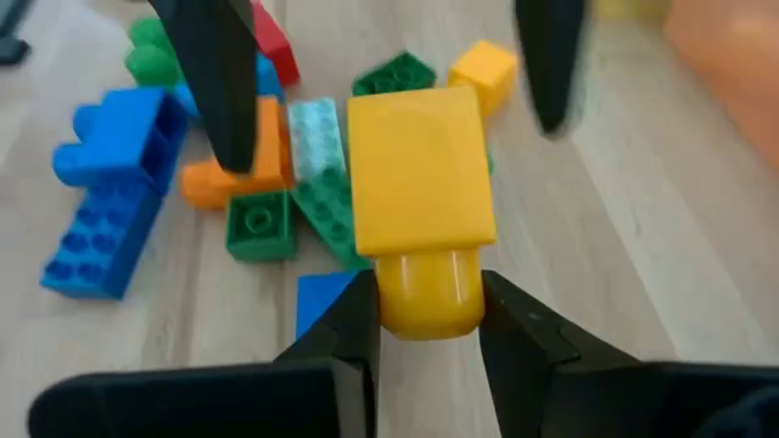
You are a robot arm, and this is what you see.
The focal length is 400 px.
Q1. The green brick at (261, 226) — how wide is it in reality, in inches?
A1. 1.4 inches.

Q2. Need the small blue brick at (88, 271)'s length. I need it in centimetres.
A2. 6.5 centimetres.

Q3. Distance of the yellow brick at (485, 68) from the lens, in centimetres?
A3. 24.6 centimetres.

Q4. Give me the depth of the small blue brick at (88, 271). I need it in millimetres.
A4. 196 millimetres.

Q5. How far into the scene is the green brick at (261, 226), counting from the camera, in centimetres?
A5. 21.4 centimetres.

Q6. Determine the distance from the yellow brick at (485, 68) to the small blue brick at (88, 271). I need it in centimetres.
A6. 24.8 centimetres.

